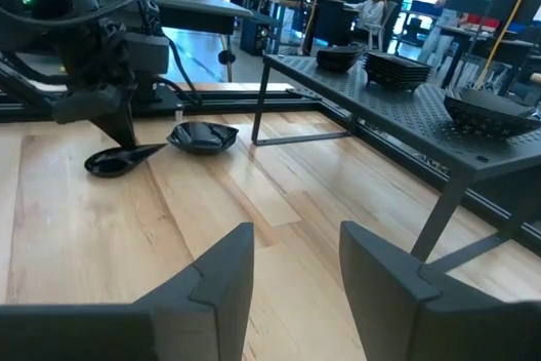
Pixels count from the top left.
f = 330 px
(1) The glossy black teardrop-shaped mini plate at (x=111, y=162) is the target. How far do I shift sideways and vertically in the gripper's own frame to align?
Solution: Left 0.198 metres, down 0.064 metres.
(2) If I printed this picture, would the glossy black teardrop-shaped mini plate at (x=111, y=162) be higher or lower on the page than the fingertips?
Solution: Higher.
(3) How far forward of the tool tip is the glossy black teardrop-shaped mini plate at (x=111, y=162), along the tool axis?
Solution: About 0.280 metres.
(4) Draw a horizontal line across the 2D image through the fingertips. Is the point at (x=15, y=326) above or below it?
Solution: Below.
